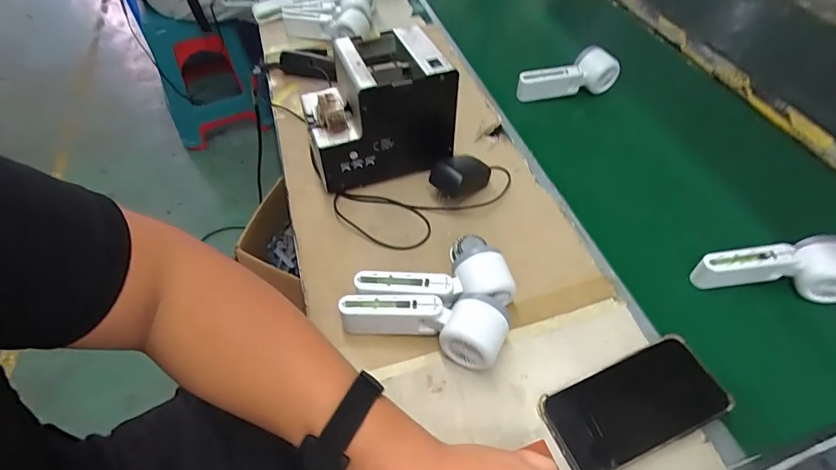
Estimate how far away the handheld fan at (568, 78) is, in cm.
71.0
